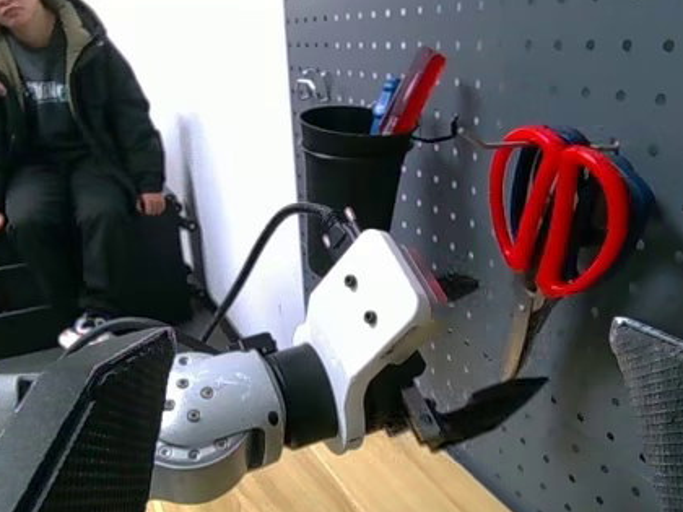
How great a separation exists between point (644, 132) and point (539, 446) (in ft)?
0.80

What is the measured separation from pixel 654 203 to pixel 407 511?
0.995 feet

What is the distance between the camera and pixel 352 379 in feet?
0.96

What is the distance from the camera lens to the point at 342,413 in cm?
29.8

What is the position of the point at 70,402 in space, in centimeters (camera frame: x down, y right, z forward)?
(1.7, -3.1, 7.1)

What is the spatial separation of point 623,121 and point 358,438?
21.5 centimetres

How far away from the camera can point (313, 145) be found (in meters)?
0.47

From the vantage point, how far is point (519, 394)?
340mm

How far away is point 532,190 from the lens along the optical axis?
13.51 inches

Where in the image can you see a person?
(34,163)

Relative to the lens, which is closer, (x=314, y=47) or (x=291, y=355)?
(x=291, y=355)

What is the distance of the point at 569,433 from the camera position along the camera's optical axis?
432 mm

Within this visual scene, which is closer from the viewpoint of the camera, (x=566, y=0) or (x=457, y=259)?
(x=566, y=0)

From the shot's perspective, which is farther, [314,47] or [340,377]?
[314,47]

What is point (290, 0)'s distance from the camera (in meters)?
0.71

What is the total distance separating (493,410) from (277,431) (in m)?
0.12

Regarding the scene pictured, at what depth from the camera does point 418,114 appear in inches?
17.84

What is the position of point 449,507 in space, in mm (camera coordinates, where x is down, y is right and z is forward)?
(202, 87, 493)
